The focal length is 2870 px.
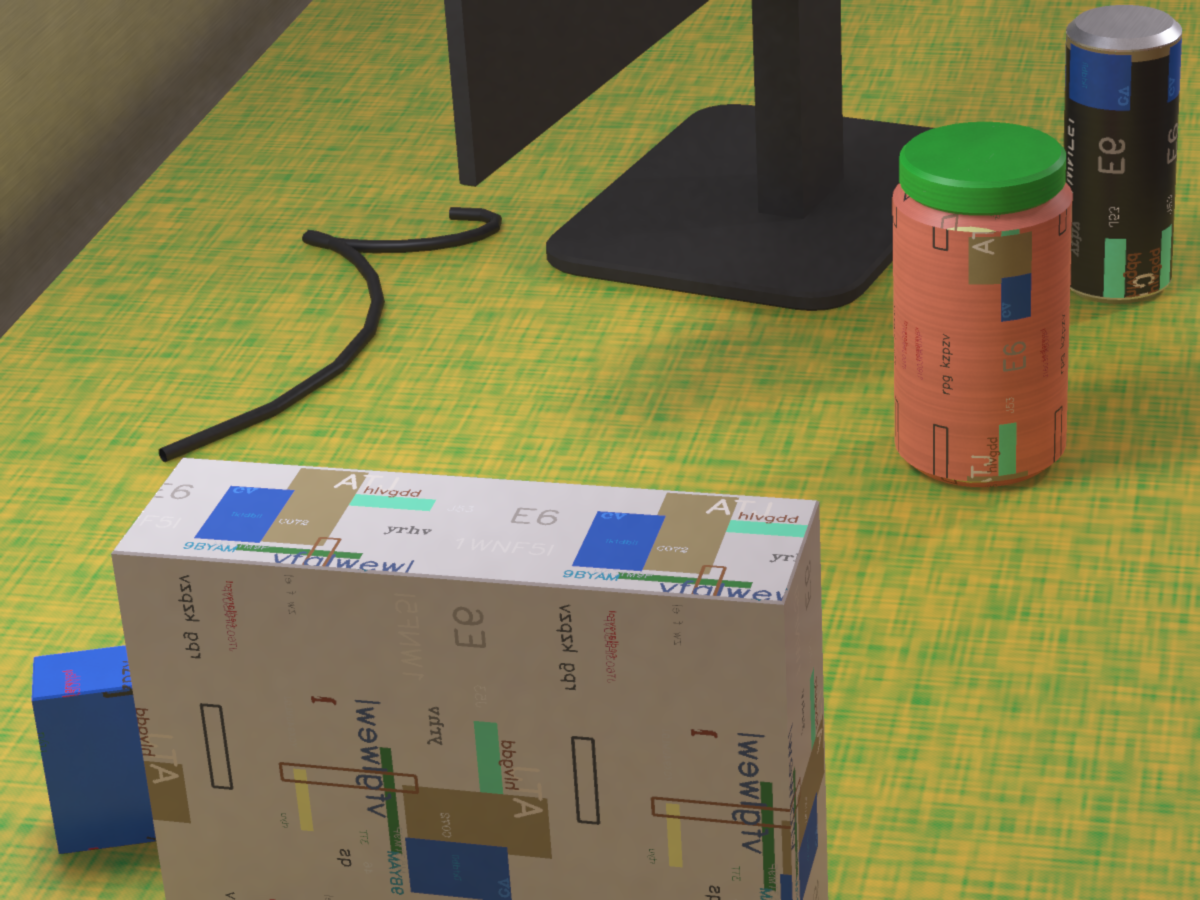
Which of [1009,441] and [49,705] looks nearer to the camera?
[49,705]

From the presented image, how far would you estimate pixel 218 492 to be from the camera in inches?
36.38

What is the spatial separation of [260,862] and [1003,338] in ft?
1.35

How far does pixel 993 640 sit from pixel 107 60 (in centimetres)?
71.6

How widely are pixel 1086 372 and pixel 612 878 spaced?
0.49 meters

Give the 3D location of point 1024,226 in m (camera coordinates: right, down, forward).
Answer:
(0.172, -0.091, 1.164)

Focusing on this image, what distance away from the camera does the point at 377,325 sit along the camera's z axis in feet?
4.56

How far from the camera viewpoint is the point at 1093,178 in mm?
1345

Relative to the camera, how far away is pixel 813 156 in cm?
145.6

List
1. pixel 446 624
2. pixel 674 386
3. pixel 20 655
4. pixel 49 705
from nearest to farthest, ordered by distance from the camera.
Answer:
pixel 446 624
pixel 49 705
pixel 20 655
pixel 674 386

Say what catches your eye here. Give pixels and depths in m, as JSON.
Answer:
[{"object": "jar", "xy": [981, 303], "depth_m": 1.177}]

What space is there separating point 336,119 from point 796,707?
0.83 metres

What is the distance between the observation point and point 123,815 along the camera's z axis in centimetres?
102.3

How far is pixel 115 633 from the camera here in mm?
1159

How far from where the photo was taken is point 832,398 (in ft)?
4.28

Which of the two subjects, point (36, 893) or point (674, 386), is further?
point (674, 386)

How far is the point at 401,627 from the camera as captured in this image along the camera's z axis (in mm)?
882

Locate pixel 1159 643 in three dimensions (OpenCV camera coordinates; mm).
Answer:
(216, 75, 1109)
